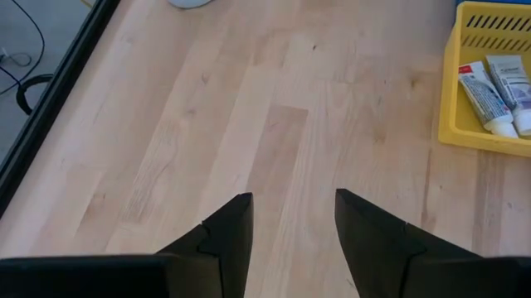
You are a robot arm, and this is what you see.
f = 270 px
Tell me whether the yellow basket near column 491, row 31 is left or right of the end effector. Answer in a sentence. With the gripper as reference, the yellow basket sits to the right.
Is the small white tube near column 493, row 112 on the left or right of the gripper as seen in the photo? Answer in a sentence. Horizontally, the small white tube near column 493, row 112 is offset from the gripper to the right.
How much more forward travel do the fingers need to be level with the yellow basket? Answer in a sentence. Only counting the approach direction, the yellow basket is forward of the fingertip plane by 22.4 centimetres.
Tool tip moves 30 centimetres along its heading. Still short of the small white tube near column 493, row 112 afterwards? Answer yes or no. No.
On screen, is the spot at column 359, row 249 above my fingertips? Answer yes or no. No.
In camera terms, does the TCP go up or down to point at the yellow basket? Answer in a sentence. Seen from the hand camera, aiming at the yellow basket calls for a shift up.
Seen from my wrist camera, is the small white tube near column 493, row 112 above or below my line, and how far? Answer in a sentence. The up/down move of the end effector in its own frame that lines it up with the small white tube near column 493, row 112 is 0.1 centimetres up.
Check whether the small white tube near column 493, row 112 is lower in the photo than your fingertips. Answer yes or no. No.
